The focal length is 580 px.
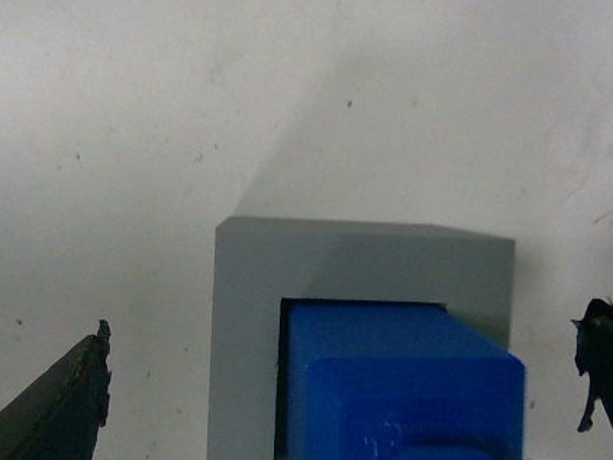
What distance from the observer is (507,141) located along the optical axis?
0.250 m

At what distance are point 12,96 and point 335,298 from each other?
6.41 inches

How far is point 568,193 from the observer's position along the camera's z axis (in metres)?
0.254

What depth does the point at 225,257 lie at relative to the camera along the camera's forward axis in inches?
6.63

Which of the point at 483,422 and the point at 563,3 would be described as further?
the point at 563,3

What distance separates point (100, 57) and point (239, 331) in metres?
0.136

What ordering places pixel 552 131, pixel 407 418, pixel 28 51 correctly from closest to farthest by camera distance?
pixel 407 418, pixel 28 51, pixel 552 131

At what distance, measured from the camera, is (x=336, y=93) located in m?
0.243

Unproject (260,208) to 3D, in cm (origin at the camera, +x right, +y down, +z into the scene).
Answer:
(-2.0, -0.9, 24.2)

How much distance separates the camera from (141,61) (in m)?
0.234

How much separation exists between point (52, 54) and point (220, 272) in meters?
0.133

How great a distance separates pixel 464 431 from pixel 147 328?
166mm

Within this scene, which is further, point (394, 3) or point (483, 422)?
point (394, 3)

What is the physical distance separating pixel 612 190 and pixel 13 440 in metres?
0.254

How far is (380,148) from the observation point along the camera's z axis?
0.806 feet

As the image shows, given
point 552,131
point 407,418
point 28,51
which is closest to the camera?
point 407,418

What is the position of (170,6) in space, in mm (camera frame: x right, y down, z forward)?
(-57, -93, 233)

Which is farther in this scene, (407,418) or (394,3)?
(394,3)

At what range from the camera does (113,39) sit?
0.232 meters

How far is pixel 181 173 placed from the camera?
0.239m

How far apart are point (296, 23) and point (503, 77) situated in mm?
91

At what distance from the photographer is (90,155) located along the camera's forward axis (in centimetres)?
23.5

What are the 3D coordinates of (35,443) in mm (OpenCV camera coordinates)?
(-36, 28, 75)
